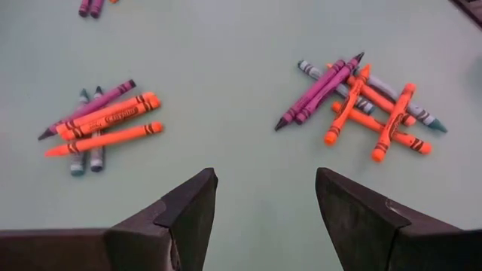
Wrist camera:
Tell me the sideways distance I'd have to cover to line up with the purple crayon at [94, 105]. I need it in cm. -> Maybe 14.7 cm to the left.
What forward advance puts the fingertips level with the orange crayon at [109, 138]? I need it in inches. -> Around 3.9 in to go.
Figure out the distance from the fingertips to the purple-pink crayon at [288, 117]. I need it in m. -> 0.121 m away.
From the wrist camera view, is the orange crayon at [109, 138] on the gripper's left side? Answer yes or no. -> yes
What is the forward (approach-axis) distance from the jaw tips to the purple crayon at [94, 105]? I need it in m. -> Approx. 0.121 m.
